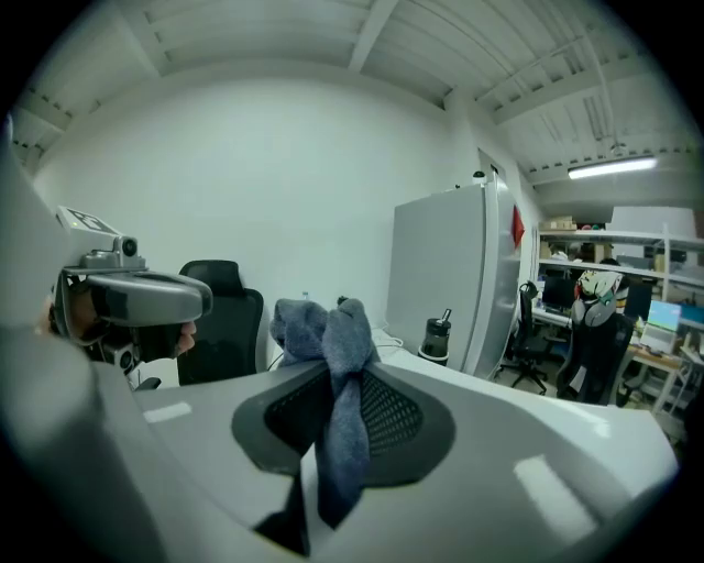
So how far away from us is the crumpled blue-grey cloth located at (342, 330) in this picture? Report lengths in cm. 10.0
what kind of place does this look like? a workshop or office with desks
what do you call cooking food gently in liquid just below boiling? simmering
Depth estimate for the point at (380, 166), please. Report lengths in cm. 92.9
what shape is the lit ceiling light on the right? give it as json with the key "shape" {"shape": "long thin bar"}
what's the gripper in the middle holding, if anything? a blue-grey cloth
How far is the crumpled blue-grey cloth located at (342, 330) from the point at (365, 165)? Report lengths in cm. 109.1
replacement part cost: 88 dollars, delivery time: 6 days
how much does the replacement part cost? 88 dollars
